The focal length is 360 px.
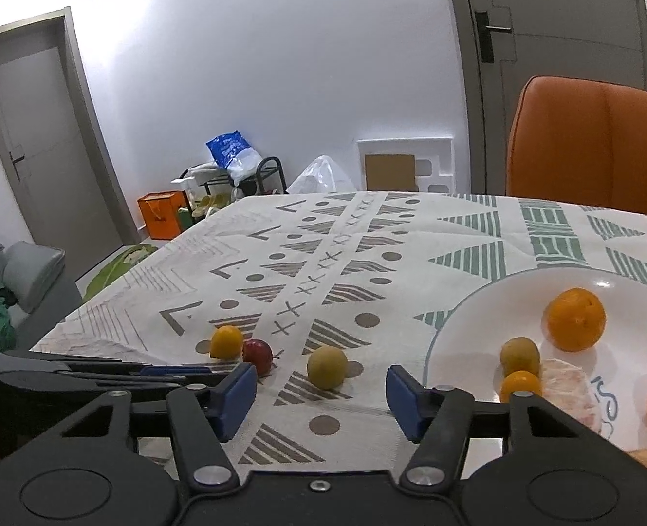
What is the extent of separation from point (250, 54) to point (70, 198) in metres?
1.67

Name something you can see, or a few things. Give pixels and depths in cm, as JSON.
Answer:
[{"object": "plate", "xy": [456, 332], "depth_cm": 20.0}]

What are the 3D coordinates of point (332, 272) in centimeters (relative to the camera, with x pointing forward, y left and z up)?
(33.6, -0.9, -0.9)

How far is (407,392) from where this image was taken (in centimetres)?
10.4

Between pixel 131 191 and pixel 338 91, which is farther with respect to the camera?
pixel 131 191

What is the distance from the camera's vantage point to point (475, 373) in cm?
19.0

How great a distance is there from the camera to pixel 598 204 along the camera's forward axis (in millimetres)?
542

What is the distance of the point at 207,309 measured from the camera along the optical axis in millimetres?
317

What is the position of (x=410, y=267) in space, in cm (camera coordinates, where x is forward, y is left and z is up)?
(32.1, -7.8, -0.4)

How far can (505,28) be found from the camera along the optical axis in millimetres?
1130

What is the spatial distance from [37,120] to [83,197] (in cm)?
72.3

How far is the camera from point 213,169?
196.6cm

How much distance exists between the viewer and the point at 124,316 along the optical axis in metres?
0.34

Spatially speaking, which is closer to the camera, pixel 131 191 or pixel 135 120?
pixel 135 120

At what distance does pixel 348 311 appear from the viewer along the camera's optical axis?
0.28 meters

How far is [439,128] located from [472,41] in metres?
0.45

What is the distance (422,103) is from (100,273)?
2.35 metres

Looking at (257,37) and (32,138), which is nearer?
(257,37)
